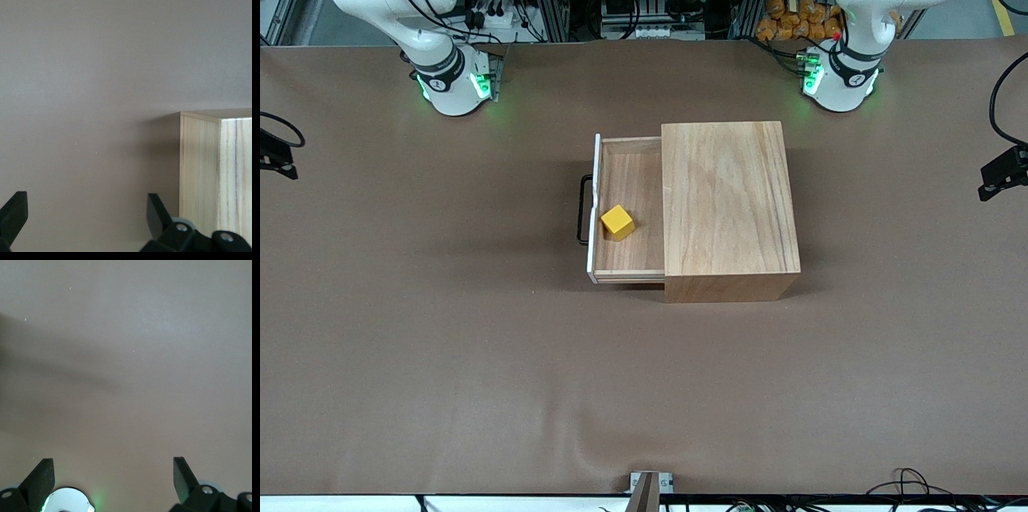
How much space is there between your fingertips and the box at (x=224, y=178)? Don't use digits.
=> fourteen inches
